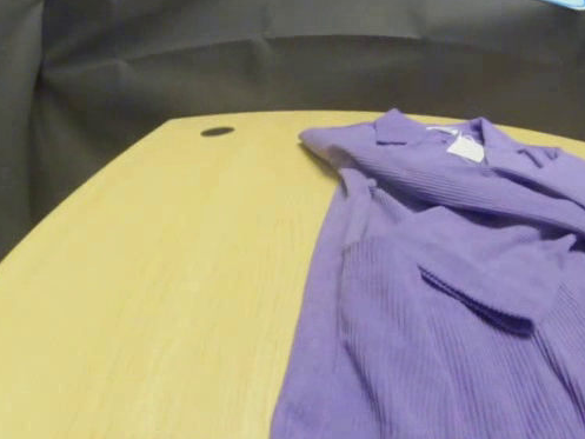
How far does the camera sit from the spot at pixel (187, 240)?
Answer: 34 cm
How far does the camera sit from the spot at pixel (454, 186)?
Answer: 33 cm
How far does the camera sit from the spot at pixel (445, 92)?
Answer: 76 cm
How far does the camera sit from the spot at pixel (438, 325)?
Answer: 21 cm
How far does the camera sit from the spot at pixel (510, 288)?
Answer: 23 cm
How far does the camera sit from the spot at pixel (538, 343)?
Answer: 19 cm
